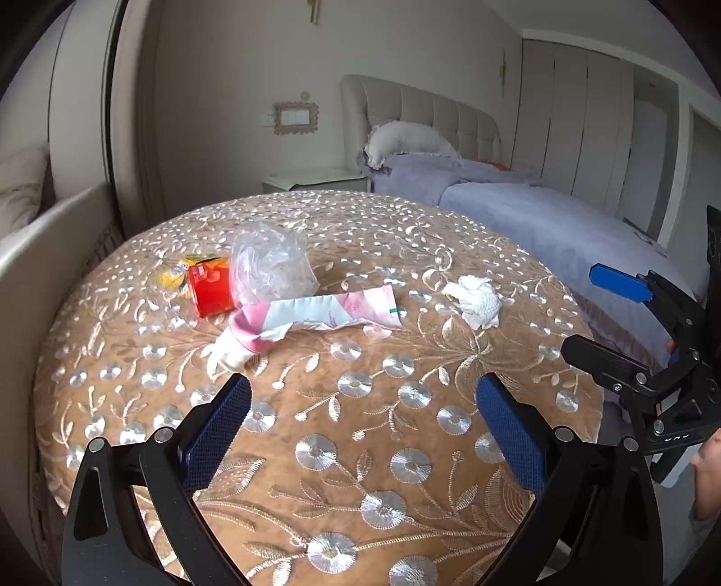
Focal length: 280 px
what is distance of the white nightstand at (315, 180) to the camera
around 1249 millimeters

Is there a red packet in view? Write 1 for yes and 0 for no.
1

